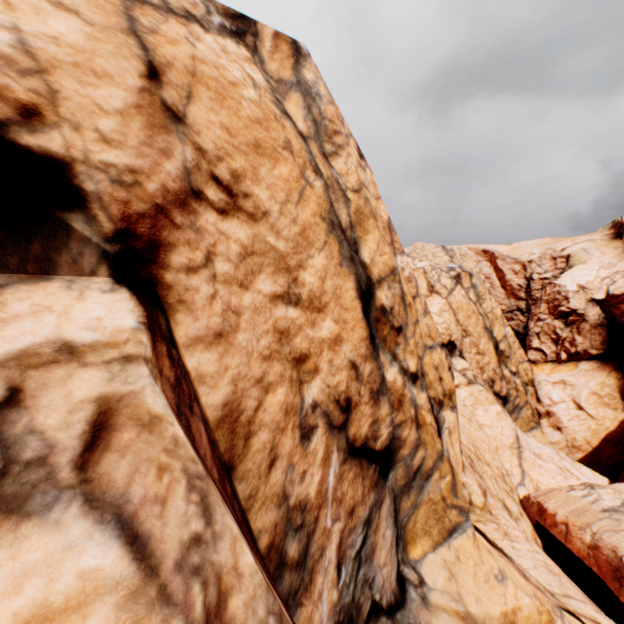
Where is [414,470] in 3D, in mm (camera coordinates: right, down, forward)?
(2926, 4507, 8875)

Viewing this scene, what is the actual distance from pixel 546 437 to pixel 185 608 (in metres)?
38.1

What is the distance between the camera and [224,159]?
520cm

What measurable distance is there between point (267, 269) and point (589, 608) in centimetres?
1470

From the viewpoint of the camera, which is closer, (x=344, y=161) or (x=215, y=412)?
(x=215, y=412)

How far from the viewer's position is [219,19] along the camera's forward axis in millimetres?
6242

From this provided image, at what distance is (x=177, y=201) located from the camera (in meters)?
4.21

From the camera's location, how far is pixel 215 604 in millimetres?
1942

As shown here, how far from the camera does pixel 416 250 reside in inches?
1310

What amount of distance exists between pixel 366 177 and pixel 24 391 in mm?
9405

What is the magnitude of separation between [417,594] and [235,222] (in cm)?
1007

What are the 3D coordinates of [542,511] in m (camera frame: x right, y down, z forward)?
(11.55, 9.99, 15.63)

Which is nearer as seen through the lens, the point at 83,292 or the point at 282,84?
the point at 83,292

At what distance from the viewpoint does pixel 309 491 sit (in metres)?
5.60

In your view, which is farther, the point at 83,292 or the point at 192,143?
the point at 192,143

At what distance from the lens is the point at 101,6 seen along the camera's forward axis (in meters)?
4.14

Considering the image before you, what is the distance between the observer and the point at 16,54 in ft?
10.0

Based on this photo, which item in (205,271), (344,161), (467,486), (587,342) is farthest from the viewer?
(587,342)

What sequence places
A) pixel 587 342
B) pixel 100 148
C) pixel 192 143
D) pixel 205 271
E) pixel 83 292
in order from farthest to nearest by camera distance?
pixel 587 342, pixel 192 143, pixel 205 271, pixel 100 148, pixel 83 292

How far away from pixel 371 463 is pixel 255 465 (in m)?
4.04

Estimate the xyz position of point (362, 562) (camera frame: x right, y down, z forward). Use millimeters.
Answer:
(1104, 5498, 6859)

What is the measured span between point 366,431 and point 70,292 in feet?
21.1

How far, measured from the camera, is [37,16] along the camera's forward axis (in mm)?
3416
